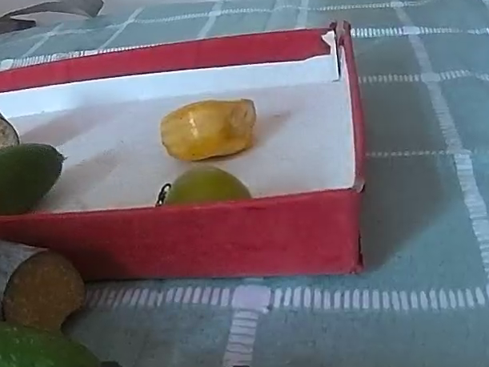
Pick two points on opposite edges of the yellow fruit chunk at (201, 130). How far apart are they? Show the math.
Physical span ≈ 4.7 cm
Opposite edges: (161, 136), (255, 123)
Apparent span = sqrt((255 - 161)^2 + (136 - 123)^2) = 95 px
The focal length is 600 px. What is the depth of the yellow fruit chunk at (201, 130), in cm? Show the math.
Distance from the camera = focal length * physical span / apparent span = 600 * 4.7 / 95 = 29.7 cm
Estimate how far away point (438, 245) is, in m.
0.214
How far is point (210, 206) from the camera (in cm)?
19.7
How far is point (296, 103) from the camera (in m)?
0.328
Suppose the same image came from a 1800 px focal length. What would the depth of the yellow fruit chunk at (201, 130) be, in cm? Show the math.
Distance from the camera = focal length * physical span / apparent span = 1800 * 4.7 / 95 = 89.1 cm
